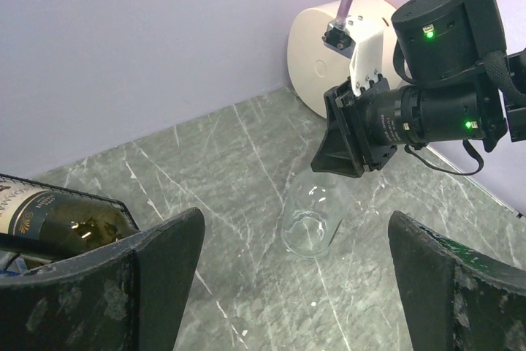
Query: Which side would I find the wine bottle on relative to my fingers, left or right?
Result: left
Query: How far does the hand have to reach forward to get level with the wine bottle (cm)?
Result: 8.8 cm
